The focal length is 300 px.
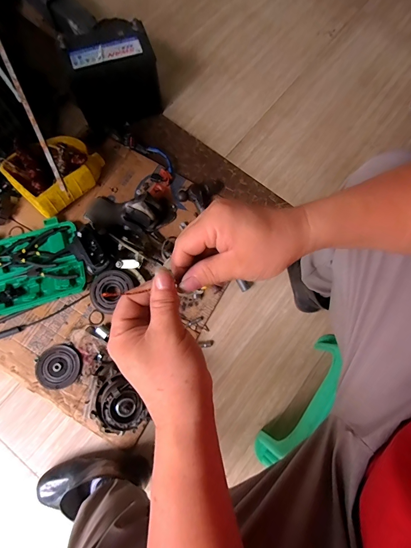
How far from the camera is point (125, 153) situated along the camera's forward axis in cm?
91.1

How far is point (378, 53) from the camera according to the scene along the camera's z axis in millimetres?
1050

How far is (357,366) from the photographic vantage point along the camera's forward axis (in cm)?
43.0

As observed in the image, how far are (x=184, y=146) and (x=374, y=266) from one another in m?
0.709

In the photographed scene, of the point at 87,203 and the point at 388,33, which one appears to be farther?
the point at 388,33

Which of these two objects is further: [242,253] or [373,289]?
[373,289]

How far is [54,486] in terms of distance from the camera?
670 millimetres

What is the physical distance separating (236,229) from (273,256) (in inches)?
1.54

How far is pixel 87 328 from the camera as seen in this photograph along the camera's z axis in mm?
788

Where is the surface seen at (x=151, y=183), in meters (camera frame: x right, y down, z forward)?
(-0.159, -0.264, 0.890)

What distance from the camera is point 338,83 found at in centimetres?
102.6

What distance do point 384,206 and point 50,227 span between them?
31.83 inches

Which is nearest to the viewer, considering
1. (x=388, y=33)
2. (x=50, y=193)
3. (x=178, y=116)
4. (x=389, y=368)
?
(x=389, y=368)

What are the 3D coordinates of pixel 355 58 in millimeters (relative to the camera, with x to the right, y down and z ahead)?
(512, -735, 1040)

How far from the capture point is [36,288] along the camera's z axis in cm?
79.4

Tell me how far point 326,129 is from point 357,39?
1.172ft

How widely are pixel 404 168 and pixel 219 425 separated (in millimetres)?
664

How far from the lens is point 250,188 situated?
91.4 cm

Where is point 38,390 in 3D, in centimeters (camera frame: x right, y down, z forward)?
(-41.1, 28.5, 74.8)

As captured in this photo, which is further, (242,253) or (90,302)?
(90,302)

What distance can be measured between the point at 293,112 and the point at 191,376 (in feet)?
3.374

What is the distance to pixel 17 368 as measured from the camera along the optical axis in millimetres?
762

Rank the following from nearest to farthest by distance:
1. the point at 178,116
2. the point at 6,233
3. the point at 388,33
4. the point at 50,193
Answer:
the point at 50,193, the point at 6,233, the point at 178,116, the point at 388,33
